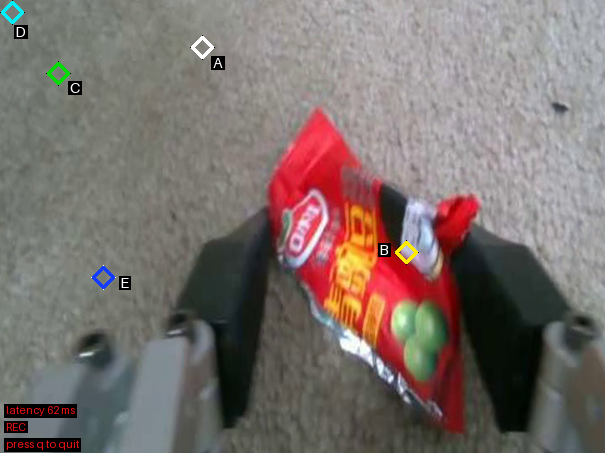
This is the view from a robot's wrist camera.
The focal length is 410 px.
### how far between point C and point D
37 millimetres

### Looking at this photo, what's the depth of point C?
163 millimetres

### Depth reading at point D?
175 millimetres

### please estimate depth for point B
109 millimetres

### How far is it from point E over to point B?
96 millimetres

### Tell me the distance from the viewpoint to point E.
133 millimetres

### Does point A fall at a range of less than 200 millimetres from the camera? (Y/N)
Y

